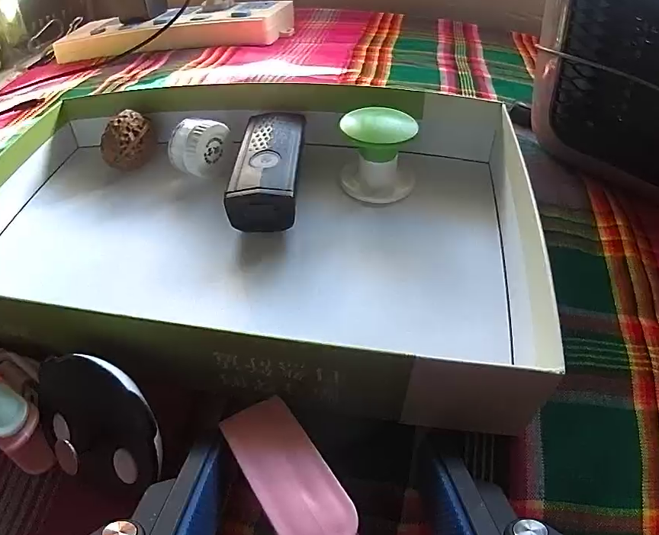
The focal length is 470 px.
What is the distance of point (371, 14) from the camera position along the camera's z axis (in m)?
0.44

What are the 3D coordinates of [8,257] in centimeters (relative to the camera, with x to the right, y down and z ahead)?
(-15.0, -0.9, 18.4)

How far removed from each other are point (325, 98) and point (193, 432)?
6.23 inches

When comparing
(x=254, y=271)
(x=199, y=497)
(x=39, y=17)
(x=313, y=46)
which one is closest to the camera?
(x=199, y=497)

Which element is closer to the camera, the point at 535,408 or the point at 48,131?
the point at 535,408

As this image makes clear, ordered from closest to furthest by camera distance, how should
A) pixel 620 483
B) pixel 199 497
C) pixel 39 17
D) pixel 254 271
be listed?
pixel 199 497 < pixel 620 483 < pixel 254 271 < pixel 39 17

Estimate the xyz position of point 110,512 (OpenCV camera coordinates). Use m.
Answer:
(-0.062, 0.067, 0.108)

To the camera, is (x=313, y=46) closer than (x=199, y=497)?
No

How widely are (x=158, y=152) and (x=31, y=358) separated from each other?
0.13 m

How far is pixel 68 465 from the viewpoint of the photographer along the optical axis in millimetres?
100

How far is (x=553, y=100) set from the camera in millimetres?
203

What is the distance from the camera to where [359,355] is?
0.10 meters

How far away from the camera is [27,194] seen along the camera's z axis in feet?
0.70

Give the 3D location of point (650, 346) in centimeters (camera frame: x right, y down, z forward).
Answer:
(12.0, 2.6, 14.3)

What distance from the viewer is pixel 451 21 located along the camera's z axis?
0.42 m

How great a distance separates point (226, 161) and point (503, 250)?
0.445 ft

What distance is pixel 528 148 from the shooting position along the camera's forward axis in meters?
0.23

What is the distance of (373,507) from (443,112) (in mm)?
170

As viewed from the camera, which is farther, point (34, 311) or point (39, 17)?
point (39, 17)

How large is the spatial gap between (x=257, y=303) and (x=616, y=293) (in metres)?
0.14

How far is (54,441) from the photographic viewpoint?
0.11 meters

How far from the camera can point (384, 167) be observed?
193 millimetres

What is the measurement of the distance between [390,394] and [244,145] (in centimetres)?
12.6
